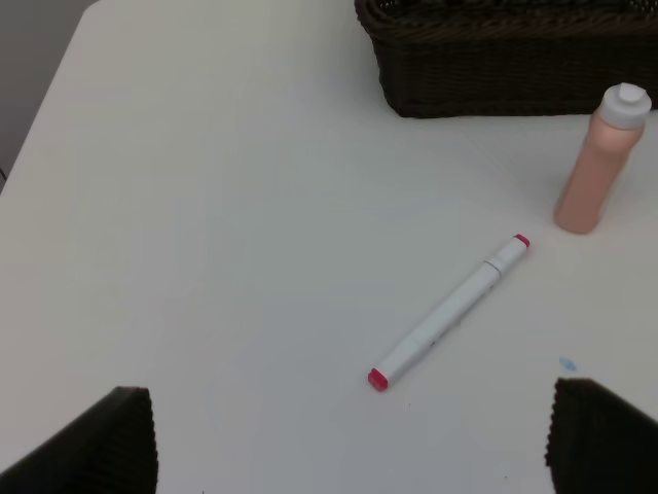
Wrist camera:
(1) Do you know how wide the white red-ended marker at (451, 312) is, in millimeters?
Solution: 16
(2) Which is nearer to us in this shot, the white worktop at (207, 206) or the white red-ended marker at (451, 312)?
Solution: white red-ended marker
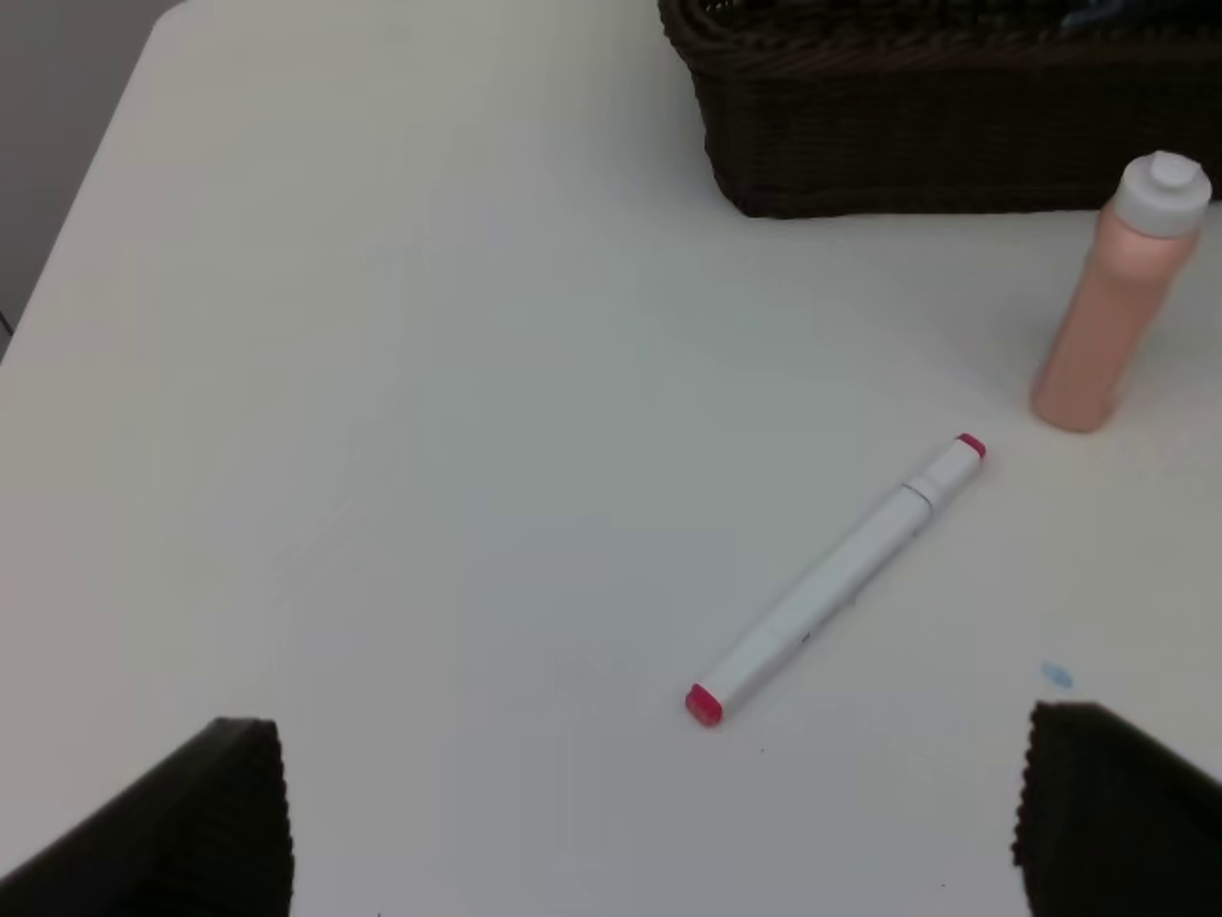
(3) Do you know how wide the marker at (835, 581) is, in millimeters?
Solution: 17
